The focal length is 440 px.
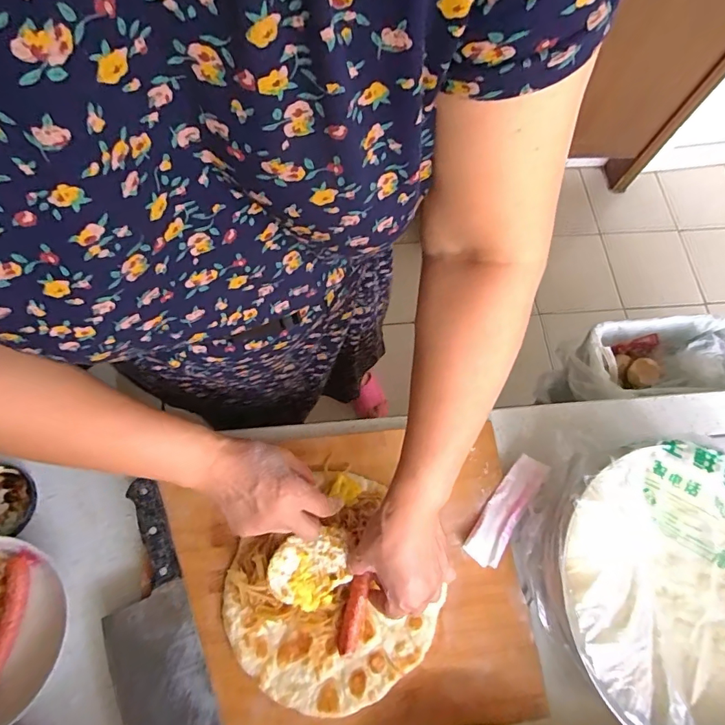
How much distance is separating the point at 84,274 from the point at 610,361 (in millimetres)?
675

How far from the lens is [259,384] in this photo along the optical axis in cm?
47.3

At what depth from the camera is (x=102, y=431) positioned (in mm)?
335

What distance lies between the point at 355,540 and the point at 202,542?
0.163 meters

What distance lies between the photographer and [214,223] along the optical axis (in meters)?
0.230

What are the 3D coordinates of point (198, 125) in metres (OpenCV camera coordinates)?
(-0.070, -0.101, 0.188)

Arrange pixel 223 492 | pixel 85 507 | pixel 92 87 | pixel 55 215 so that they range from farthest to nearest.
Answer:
pixel 85 507
pixel 223 492
pixel 55 215
pixel 92 87

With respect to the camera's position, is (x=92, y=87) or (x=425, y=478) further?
(x=425, y=478)

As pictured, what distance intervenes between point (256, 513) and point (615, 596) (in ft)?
1.041

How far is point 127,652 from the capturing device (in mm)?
419

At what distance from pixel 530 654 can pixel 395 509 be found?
250 mm

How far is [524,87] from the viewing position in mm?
191

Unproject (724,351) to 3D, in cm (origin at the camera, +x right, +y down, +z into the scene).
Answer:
(53.8, -1.7, 65.2)

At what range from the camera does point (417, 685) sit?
17.30 inches

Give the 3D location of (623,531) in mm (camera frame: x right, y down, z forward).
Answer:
(263, 170, 443)

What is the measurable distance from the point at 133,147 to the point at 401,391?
3.815ft

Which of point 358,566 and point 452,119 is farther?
point 358,566

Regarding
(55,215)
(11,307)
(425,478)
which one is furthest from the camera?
(425,478)

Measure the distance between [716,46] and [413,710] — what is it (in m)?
1.499

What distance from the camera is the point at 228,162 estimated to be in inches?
7.97

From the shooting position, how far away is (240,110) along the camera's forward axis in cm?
17.4

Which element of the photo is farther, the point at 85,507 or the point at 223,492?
the point at 85,507

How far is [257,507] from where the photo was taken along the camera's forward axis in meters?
0.386
